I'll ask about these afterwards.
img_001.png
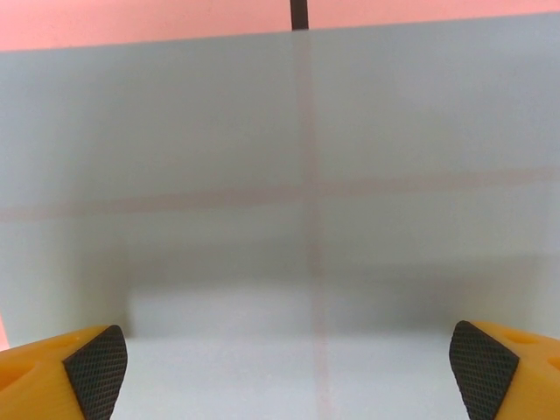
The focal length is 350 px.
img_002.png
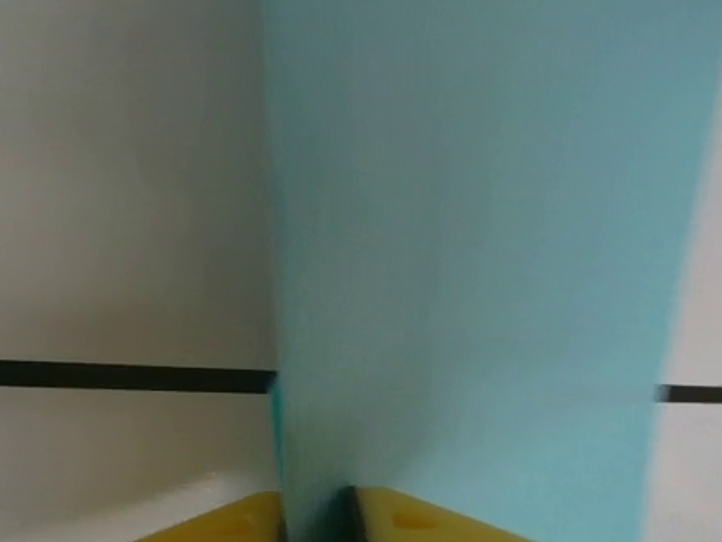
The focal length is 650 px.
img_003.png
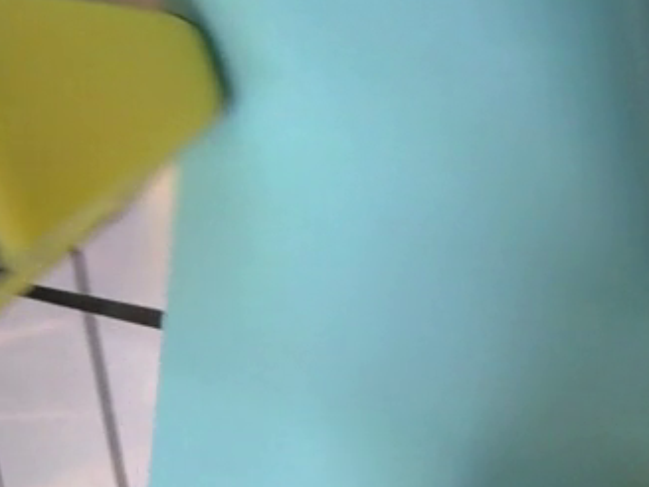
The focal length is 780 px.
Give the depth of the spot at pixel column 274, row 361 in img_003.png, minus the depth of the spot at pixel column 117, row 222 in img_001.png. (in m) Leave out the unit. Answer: 0.03
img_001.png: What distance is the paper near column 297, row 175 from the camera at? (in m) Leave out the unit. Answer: 0.09
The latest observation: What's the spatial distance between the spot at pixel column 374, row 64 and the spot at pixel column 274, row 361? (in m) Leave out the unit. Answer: 0.05
